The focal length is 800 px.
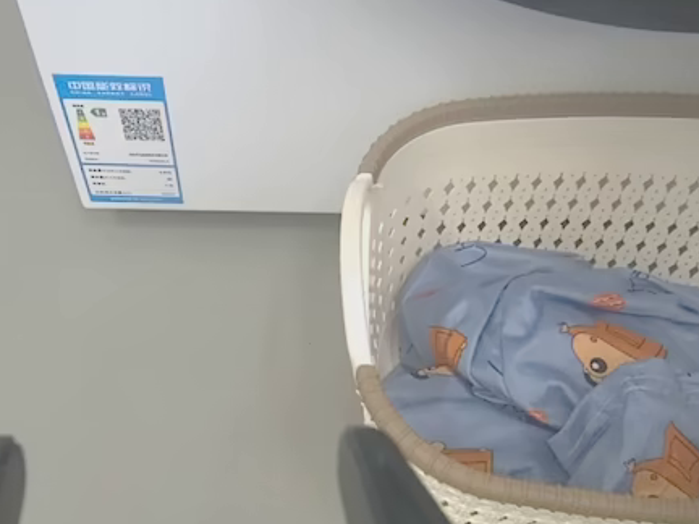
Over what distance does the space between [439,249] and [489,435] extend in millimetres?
127

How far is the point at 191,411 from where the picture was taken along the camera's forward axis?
0.454 metres

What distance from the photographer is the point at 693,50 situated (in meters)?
0.430

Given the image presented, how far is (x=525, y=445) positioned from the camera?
0.384 m

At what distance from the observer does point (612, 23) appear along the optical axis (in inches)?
15.08

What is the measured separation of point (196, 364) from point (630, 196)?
0.857ft

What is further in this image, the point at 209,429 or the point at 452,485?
the point at 209,429

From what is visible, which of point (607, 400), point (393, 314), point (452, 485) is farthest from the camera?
point (393, 314)

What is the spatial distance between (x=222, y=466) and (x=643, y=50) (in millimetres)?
304

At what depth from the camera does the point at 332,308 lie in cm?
50.5

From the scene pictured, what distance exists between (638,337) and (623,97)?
0.123 m

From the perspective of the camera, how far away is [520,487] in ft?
1.026

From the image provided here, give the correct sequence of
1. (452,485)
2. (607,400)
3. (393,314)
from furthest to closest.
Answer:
(393,314), (607,400), (452,485)

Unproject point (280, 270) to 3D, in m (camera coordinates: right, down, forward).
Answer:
(-0.045, 0.007, 0.519)

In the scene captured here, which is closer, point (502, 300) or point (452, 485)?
point (452, 485)

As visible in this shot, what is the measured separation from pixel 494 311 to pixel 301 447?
129 millimetres

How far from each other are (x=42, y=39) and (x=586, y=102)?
28.4 centimetres

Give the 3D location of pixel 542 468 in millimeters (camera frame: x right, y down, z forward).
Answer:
(86, 95, 378)

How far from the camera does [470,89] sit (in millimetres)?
444

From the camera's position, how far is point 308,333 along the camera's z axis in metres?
0.492

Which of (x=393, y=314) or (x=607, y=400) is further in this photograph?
(x=393, y=314)

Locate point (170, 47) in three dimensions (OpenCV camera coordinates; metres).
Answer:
(-0.093, -0.111, 0.413)

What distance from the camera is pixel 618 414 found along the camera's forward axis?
1.236ft
